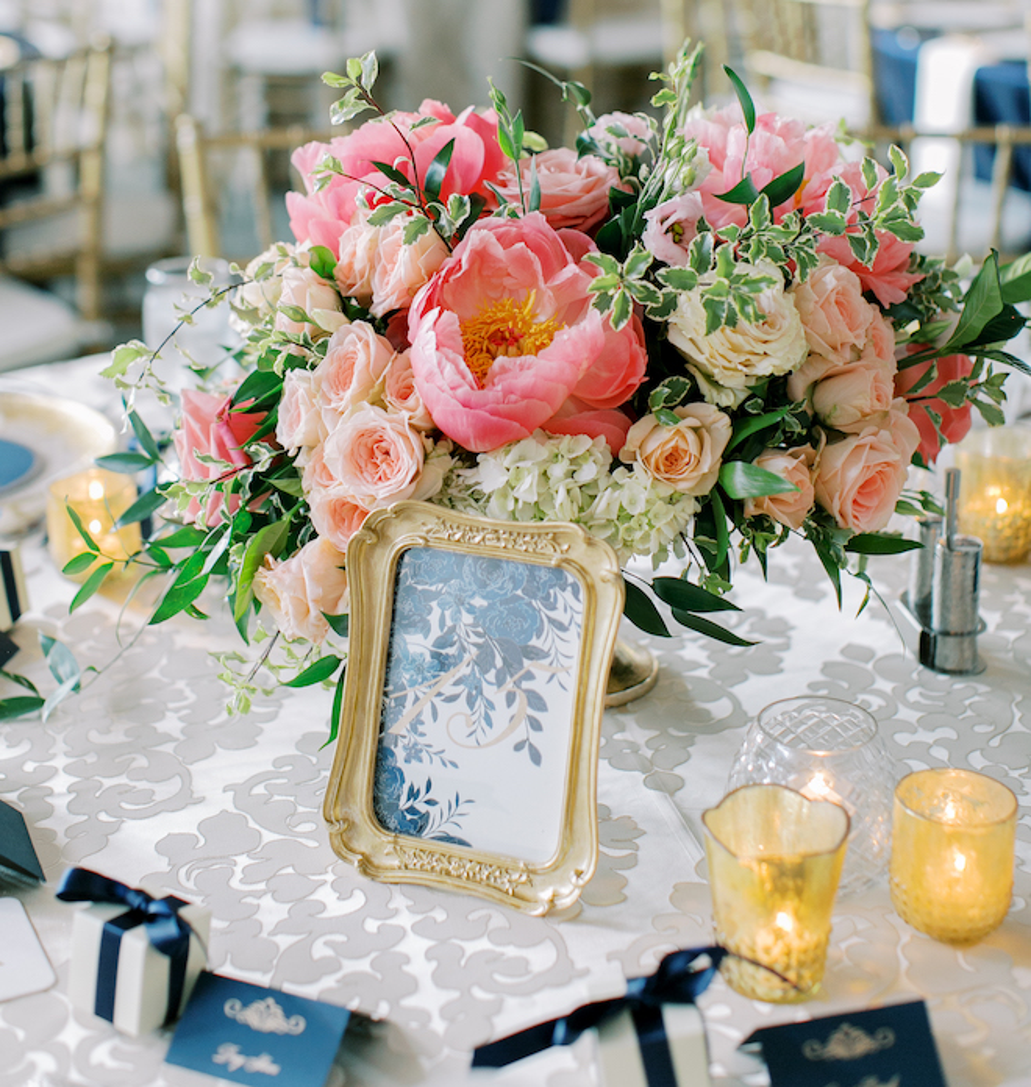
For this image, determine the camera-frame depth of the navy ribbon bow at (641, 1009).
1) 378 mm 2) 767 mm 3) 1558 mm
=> 2
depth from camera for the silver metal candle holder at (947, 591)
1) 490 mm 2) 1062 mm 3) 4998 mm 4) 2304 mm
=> 2
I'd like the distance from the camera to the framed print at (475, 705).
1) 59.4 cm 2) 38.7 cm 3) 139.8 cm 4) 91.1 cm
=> 4
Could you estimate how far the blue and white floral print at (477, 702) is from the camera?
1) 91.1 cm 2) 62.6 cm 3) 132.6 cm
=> 1
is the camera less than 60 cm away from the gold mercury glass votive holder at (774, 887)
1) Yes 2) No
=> 2
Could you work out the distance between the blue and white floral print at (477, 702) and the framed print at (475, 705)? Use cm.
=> 0.2 cm
